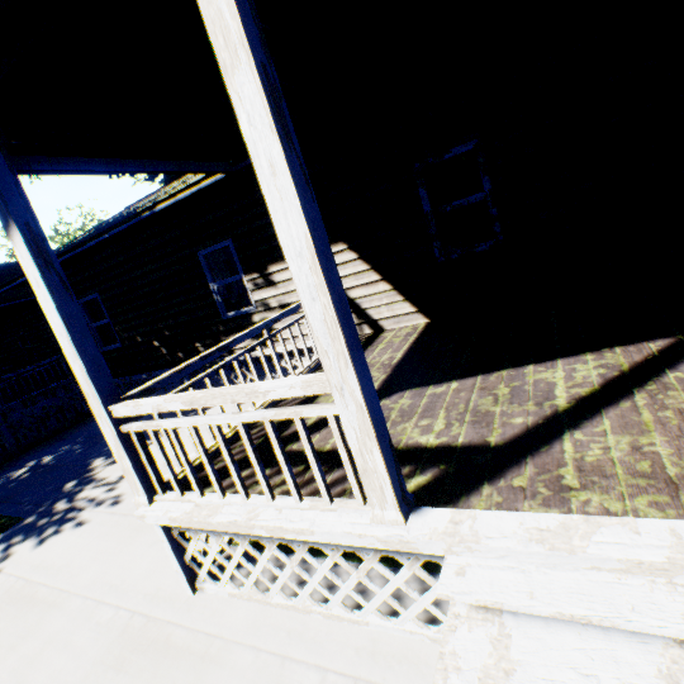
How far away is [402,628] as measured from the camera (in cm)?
295

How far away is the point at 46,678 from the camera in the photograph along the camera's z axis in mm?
3506

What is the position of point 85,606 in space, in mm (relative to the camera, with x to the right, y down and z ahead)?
(-2779, 2855, 4262)

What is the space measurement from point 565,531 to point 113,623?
4238 millimetres

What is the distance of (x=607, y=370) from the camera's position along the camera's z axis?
3734 mm

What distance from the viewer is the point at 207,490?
12.5ft

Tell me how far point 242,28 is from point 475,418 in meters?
3.21

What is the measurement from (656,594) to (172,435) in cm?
315

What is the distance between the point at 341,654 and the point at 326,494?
1.24 m

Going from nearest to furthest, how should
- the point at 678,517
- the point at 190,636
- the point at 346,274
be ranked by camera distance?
the point at 678,517, the point at 190,636, the point at 346,274

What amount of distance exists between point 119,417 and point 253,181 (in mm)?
5576

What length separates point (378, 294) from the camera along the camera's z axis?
747 cm

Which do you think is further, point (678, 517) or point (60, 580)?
point (60, 580)

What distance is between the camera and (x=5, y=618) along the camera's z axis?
4.45m

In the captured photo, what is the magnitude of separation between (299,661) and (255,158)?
345 cm

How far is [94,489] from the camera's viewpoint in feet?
23.5

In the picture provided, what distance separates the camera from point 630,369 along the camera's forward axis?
364cm

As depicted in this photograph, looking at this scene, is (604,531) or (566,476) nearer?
(604,531)

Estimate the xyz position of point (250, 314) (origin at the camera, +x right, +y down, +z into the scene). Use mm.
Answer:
(-2041, -603, 8846)

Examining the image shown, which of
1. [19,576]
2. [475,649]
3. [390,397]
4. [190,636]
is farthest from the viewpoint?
[19,576]

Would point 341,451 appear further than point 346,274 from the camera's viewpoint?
No

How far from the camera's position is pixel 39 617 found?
14.1 feet

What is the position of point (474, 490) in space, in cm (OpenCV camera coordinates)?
(87, 99, 274)
